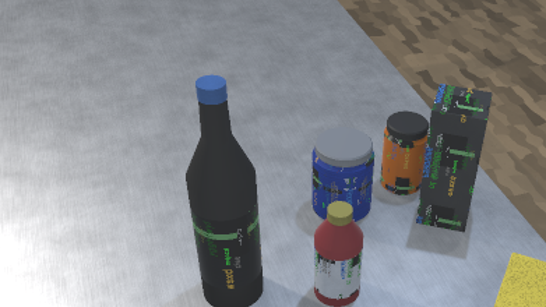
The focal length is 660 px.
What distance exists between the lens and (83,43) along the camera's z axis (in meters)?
1.428

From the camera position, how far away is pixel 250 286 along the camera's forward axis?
820 millimetres

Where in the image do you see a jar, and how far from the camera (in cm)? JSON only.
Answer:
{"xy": [342, 170], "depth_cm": 89.6}

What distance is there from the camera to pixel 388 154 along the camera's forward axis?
0.972 meters

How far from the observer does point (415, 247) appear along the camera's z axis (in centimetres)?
91.0

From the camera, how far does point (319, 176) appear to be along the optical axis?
0.923m

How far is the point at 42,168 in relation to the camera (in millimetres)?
1090

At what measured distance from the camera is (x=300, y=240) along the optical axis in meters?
0.933

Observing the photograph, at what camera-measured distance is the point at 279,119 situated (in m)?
1.191

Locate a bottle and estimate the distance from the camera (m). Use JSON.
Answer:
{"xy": [338, 257], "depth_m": 0.777}
